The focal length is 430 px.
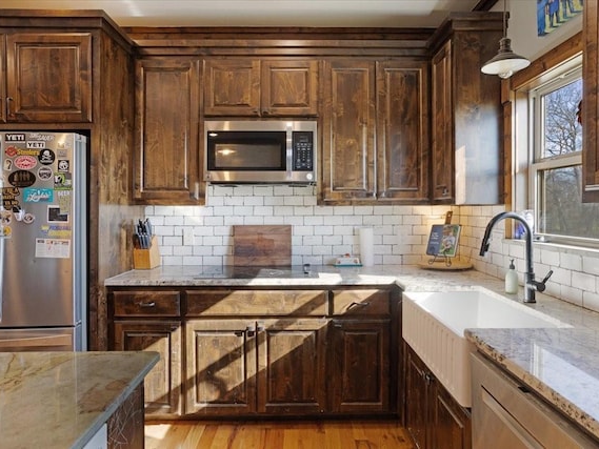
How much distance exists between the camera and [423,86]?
2.93 m

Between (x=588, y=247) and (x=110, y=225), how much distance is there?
8.52 ft

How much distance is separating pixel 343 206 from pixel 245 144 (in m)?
0.88

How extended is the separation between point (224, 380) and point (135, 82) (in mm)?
2055

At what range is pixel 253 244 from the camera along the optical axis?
128 inches

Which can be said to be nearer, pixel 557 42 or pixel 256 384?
pixel 557 42

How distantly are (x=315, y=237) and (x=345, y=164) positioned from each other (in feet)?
2.10

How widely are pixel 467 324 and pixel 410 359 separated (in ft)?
1.20

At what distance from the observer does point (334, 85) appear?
116 inches

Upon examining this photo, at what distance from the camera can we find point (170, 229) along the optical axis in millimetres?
3257

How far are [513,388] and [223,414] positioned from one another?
1.93 metres

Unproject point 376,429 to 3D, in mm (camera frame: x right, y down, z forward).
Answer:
(469, 1254, 2624)

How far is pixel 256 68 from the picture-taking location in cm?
292

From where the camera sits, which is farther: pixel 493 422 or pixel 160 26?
pixel 160 26

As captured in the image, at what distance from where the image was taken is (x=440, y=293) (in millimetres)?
2333

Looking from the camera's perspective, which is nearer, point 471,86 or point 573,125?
point 573,125

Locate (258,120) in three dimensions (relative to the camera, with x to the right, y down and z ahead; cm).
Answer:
(-28, -71, 293)

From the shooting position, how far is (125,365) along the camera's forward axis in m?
1.20

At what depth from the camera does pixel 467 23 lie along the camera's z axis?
256 centimetres

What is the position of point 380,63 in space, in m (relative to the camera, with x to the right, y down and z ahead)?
(0.56, -1.10, 2.94)

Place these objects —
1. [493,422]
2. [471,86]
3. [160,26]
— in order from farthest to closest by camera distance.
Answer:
[160,26], [471,86], [493,422]

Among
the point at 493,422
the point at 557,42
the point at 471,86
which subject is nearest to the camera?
the point at 493,422

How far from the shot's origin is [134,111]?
294 centimetres
